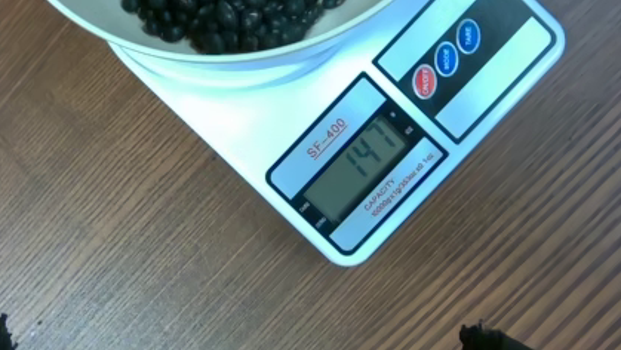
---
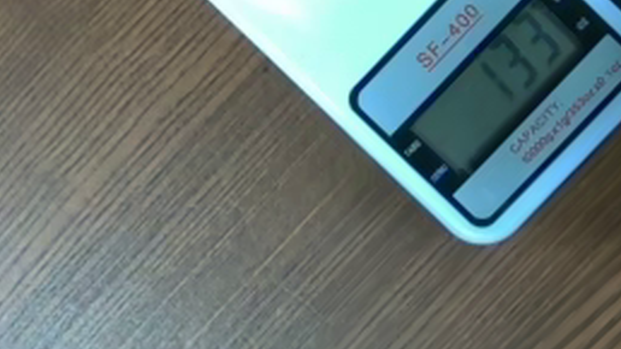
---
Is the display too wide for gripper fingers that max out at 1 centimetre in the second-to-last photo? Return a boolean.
true

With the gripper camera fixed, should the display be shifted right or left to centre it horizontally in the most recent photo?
left

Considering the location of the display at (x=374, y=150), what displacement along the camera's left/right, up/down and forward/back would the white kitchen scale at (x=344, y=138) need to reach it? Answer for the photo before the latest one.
1.4 centimetres right, 0.5 centimetres down, 0.0 centimetres forward

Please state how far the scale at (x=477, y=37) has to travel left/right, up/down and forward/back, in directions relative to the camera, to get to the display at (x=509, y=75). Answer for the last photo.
0.9 centimetres right, 1.1 centimetres down, 0.0 centimetres forward

